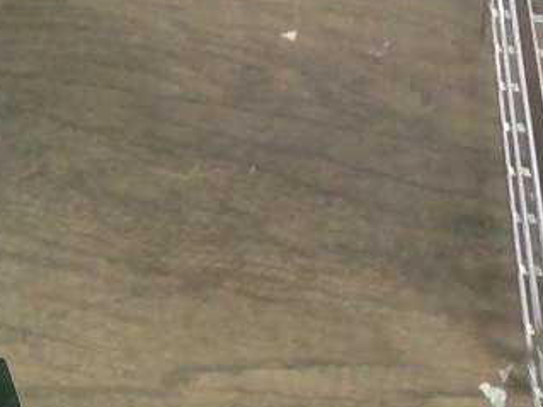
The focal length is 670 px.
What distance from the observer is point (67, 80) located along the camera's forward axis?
400 millimetres

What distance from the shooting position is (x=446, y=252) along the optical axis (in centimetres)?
35.4

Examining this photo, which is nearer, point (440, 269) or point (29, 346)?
point (29, 346)

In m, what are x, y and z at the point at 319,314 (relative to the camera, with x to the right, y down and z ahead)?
(0.024, 0.054, 0.334)

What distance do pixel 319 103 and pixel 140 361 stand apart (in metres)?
0.18

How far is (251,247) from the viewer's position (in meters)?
0.35

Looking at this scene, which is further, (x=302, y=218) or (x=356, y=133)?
(x=356, y=133)

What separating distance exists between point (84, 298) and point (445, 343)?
0.581 feet

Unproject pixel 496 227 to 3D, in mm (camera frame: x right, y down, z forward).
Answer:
(124, 13, 363)

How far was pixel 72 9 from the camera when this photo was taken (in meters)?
0.43

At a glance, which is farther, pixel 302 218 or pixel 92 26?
pixel 92 26

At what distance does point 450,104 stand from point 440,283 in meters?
0.12

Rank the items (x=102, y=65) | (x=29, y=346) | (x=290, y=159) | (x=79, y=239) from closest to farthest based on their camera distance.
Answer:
(x=29, y=346) < (x=79, y=239) < (x=290, y=159) < (x=102, y=65)

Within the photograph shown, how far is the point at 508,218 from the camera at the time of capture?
14.41 inches

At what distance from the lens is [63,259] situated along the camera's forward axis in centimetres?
34.3

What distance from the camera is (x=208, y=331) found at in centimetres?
32.8

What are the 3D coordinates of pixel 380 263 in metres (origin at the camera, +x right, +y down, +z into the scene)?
(0.057, 0.031, 0.349)

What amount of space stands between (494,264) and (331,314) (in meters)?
0.09

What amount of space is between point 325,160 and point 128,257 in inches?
4.73

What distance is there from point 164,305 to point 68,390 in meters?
0.06

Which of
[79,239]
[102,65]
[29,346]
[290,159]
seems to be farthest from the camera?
[102,65]

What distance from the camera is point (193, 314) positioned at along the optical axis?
331 millimetres

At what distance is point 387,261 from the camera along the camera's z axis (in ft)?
1.15
